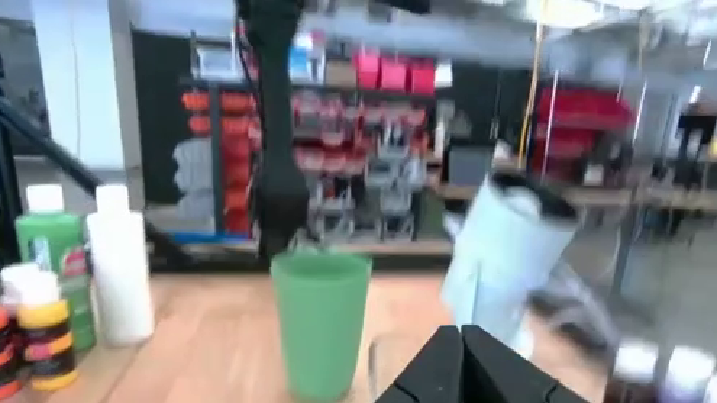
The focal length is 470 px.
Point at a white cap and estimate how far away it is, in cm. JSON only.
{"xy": [44, 194], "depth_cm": 43.6}
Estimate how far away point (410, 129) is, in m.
2.249
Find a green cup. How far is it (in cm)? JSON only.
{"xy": [315, 325], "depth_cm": 38.7}
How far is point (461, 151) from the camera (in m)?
2.252
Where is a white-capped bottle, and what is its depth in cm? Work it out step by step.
Location: (115, 223)
Edges: (110, 184), (128, 344)
Size in the image = √((128 − 110)² + (344 − 184)²) = 161 px
True size ≈ 16.6 cm
Depth = focal length × true size / size in the image = 470 × 16.6 / 161 = 48.5 cm
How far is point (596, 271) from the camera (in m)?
3.551
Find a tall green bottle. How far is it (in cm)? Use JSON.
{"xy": [51, 234], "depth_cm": 43.6}
